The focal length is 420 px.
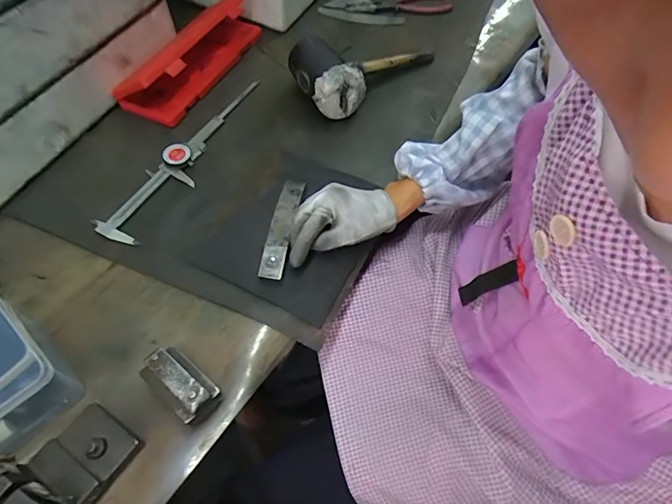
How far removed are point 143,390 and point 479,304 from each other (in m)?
0.360

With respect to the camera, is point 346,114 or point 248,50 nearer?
point 346,114

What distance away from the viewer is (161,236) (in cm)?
51.7

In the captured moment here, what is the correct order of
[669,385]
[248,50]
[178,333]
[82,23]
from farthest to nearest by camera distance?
[248,50] > [82,23] > [178,333] > [669,385]

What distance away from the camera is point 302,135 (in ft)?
1.993

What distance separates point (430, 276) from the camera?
550mm

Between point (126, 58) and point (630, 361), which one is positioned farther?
point (126, 58)

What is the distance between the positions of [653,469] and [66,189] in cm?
75.4

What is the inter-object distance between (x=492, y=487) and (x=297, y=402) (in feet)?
0.872

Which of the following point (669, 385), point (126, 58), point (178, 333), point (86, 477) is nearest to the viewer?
point (669, 385)

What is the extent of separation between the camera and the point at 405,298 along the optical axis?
555 millimetres

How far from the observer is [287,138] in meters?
0.602

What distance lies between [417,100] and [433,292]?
1.122 feet

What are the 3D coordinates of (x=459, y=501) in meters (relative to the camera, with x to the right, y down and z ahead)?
(0.138, 0.278, 0.473)

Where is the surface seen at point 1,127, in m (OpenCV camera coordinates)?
(-0.386, -0.143, 0.489)

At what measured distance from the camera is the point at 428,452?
0.493 m

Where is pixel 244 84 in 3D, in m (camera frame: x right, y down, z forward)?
(-0.145, -0.265, 0.670)

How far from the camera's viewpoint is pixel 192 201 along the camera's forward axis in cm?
54.4

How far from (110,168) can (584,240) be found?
0.610 meters

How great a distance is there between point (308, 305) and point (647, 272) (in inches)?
13.01

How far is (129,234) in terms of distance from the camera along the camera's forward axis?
51.7 cm

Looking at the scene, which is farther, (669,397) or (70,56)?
(70,56)

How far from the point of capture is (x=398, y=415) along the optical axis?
0.524 meters
